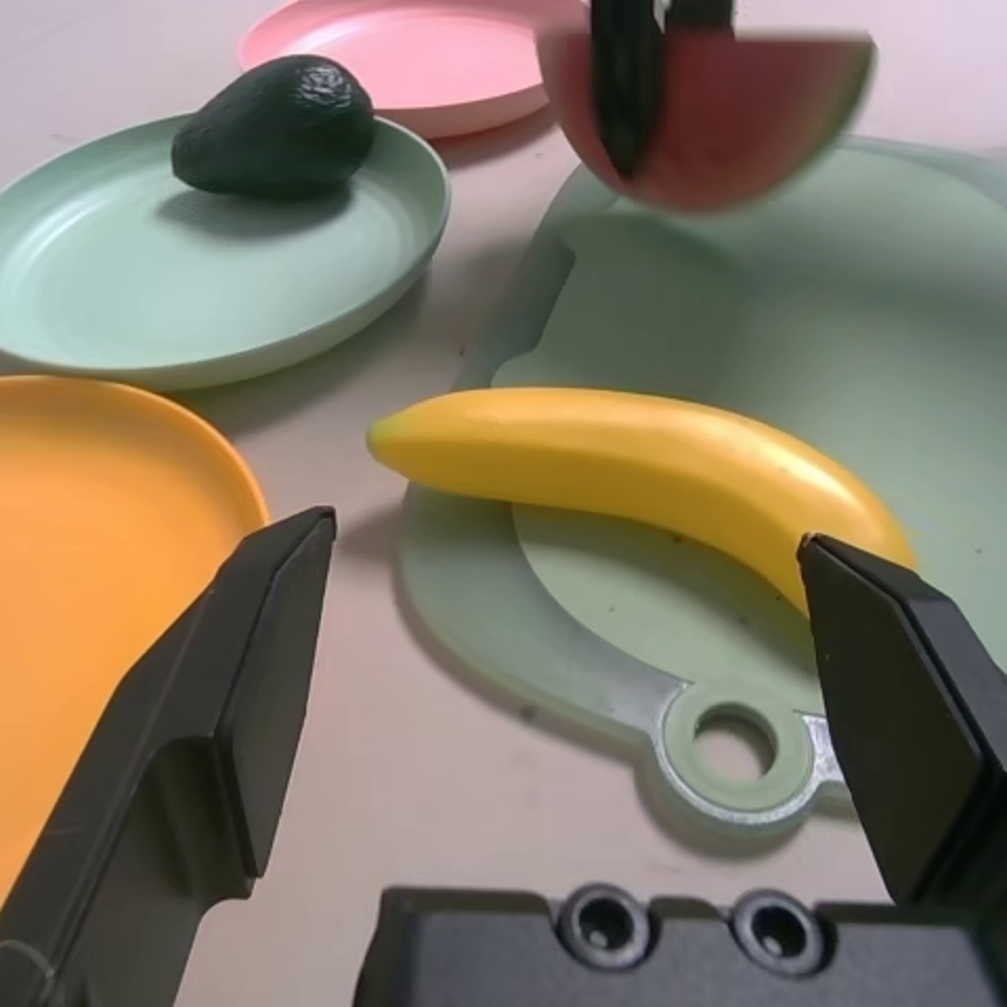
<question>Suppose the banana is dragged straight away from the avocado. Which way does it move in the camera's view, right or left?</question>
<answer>Right</answer>
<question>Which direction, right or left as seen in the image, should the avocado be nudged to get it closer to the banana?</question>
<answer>Right</answer>
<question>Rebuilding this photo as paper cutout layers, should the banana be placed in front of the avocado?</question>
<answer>Yes</answer>
